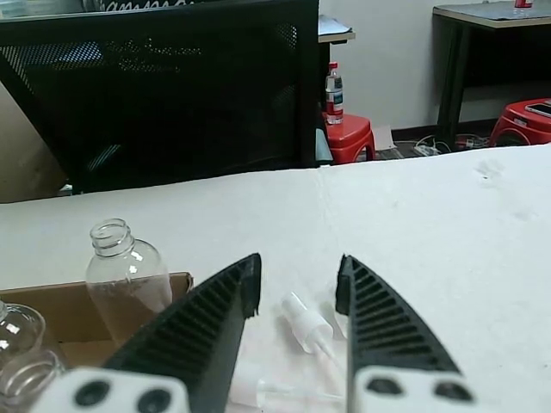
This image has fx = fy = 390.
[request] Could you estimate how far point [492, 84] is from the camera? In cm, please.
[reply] Estimated at 155.1 cm.
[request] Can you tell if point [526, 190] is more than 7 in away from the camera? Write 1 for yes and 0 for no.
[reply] 1
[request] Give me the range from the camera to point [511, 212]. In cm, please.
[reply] Around 35.9 cm.
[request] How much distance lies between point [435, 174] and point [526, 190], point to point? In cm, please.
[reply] Estimated: 8.6 cm.
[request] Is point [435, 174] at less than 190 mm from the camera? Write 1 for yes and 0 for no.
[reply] 0
